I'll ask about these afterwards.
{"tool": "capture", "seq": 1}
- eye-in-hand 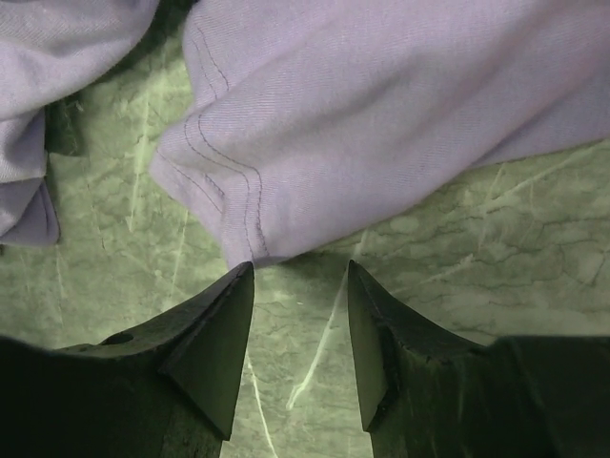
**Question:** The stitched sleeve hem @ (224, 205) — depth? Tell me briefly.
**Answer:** 15.3 centimetres, roughly.

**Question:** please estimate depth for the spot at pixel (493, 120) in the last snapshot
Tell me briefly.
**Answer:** The spot at pixel (493, 120) in the last snapshot sits about 9.6 centimetres away.

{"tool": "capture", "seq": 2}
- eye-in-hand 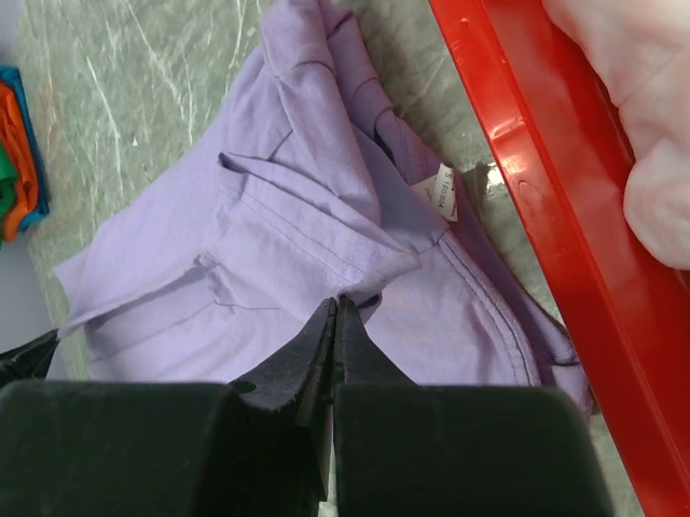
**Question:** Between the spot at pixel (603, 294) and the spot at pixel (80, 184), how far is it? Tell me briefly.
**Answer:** About 59.4 centimetres.

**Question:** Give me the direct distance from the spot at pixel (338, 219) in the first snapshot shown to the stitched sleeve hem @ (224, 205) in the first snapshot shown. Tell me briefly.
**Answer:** Best guess: 5.1 centimetres.

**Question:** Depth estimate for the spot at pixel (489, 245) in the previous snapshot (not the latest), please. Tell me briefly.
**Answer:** It's about 13.0 centimetres away.

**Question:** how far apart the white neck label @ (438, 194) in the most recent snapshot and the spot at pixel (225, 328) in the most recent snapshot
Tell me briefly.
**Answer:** I'd say 23.7 centimetres.

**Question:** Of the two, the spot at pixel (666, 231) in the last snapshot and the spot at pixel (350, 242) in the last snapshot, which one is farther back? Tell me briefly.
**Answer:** The more distant is the spot at pixel (350, 242) in the last snapshot.

